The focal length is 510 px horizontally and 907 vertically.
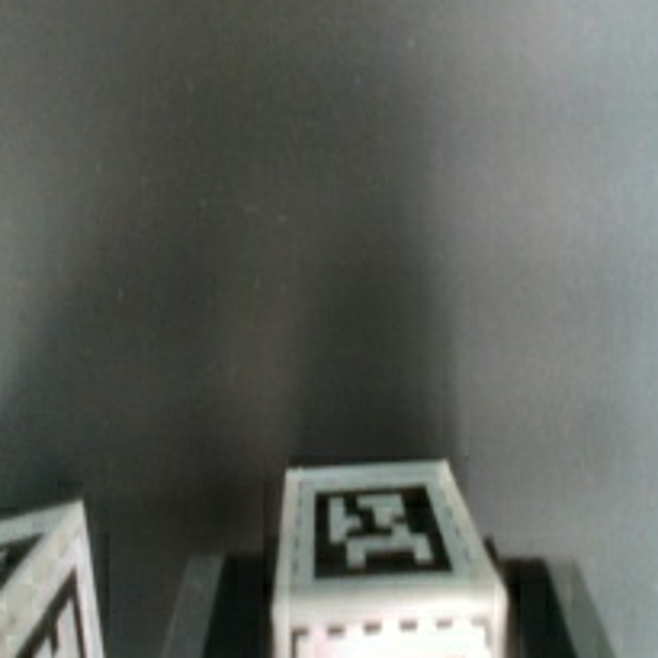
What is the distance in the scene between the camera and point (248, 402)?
8.7cm

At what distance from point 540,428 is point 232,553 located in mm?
56

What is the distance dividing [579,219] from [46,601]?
0.091 metres

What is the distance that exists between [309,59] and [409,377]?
0.034 metres

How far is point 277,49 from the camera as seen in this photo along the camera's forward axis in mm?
82

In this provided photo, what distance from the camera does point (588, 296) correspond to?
88mm

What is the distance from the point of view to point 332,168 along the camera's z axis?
84mm

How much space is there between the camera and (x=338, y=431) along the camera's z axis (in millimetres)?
88

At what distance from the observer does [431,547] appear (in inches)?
2.53

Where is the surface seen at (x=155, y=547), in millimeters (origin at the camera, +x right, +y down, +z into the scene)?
(-30, 21, 89)

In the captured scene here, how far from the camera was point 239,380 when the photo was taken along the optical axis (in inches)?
3.42

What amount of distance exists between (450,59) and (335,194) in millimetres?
23

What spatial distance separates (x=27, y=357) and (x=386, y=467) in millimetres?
61

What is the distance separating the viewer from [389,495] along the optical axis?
0.241 ft

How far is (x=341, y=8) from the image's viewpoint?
8.1 cm

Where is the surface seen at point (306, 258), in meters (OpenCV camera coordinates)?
(-0.004, -0.007, 0.085)

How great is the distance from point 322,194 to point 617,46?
5.1 centimetres

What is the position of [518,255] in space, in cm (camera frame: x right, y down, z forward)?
(3.3, -0.7, 8.7)
